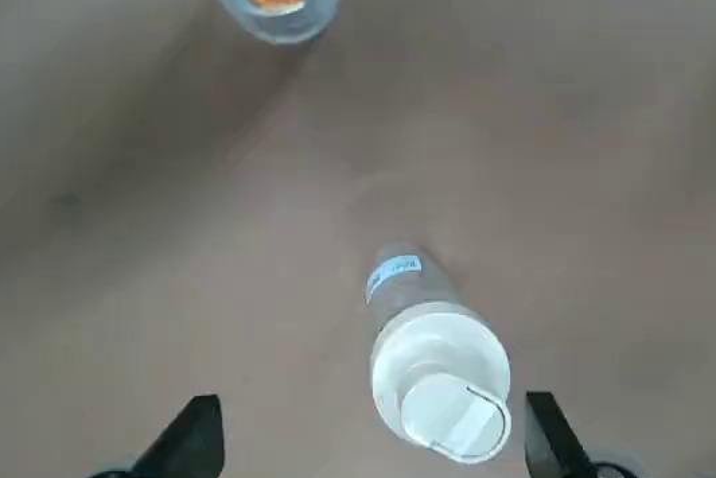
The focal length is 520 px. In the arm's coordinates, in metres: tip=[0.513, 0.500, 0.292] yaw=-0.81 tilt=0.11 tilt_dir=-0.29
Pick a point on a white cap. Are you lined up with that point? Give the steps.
White cap: at (440, 397)
Spot straight below the gripper: (366, 259)
Gap right in the image ≈ 0.023 m
Gap up in the image ≈ -0.014 m
Image right, in the arm's axes = (cos(yaw), sin(yaw)) = (cos(-0.81), sin(-0.81)) = (0.689, -0.724)
Image up, in the arm's axes = (-sin(yaw), cos(yaw)) = (0.724, 0.689)
Move = gap right × image right + gap up × image up = 0.023 × (0.689, -0.724) + (-0.014) × (0.724, 0.689) = (0.006, -0.026) m
Target = tip + move = (0.513, 0.500) + (0.006, -0.026) = (0.519, 0.474) m
Distance to move = √(0.006² + (-0.026)²) = 0.027 m
Lined up (within 0.02 m)? 0.027 ≥ 0.02, so no
